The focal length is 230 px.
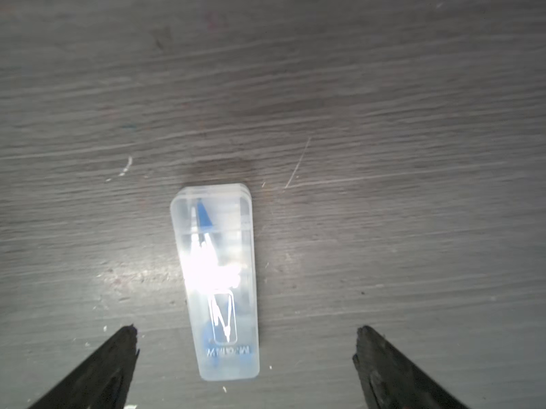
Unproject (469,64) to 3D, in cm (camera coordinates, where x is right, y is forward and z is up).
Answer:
(9.0, 11.7, 6.1)

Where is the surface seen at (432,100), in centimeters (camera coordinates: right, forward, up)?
(7.7, 12.1, 4.7)

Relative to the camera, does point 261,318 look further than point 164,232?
Yes

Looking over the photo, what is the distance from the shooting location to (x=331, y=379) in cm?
18.2

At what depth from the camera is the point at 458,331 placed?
176mm

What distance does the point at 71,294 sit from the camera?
0.443 ft

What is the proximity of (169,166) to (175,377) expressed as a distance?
0.154m

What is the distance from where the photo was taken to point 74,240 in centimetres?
12.3

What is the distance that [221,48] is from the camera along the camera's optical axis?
0.102 metres

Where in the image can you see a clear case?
(217, 283)

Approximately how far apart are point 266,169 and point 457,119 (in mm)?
98

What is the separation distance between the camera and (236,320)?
0.450ft

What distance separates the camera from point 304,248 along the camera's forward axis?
0.141m

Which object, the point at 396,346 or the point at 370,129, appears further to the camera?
the point at 396,346

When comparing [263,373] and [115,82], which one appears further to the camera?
[263,373]

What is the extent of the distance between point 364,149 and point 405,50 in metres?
0.043

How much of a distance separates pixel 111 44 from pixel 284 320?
0.174m

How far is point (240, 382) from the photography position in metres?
0.175
